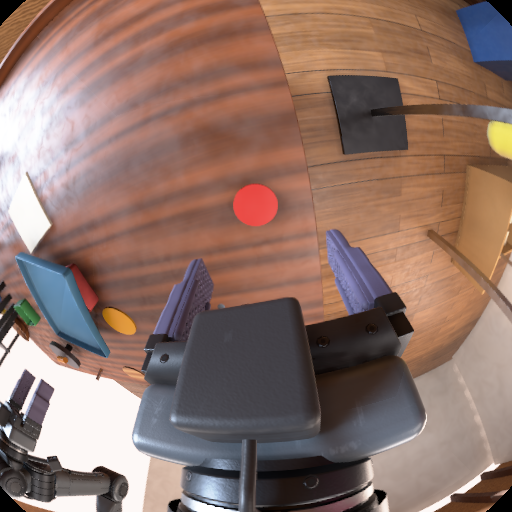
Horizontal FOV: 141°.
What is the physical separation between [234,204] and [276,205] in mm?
57

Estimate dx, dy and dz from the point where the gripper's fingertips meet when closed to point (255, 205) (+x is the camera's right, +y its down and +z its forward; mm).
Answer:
(-8, -71, 116)

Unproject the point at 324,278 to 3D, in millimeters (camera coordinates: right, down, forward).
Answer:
(481, 158, 1398)

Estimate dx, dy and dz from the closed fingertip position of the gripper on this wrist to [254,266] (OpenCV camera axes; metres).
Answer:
(-0.010, 0.014, 0.175)

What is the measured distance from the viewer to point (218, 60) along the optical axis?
0.563 ft

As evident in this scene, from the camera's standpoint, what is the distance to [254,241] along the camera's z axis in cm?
30.9

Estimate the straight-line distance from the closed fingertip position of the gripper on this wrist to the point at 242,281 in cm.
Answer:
19.8

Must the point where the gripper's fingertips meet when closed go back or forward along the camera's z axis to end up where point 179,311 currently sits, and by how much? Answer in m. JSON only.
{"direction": "back", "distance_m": 0.049}

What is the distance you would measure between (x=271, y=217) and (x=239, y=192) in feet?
0.18

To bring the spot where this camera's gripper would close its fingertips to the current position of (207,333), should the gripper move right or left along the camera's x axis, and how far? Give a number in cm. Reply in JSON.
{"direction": "left", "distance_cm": 2.0}

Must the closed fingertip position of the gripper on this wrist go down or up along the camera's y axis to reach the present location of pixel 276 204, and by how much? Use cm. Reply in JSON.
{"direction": "up", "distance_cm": 7.2}

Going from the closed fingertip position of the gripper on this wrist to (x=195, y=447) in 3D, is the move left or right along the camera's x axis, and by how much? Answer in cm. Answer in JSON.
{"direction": "left", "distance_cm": 2.5}

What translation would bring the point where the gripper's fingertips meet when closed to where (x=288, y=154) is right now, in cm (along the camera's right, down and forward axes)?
(3.4, -13.2, 8.3)

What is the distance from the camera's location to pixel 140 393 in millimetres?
3012

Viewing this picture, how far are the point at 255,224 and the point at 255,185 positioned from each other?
0.06 m

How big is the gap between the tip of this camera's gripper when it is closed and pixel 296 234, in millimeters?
157

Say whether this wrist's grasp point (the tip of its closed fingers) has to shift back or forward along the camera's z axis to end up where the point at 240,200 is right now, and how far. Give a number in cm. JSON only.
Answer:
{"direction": "forward", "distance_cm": 11.2}

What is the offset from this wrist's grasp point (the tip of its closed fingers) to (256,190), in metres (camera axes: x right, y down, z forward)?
(-0.007, -0.089, 0.104)

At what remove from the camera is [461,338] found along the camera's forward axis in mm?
2226

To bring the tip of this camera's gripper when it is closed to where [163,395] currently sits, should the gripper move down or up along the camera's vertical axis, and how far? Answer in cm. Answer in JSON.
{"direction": "down", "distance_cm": 4.5}
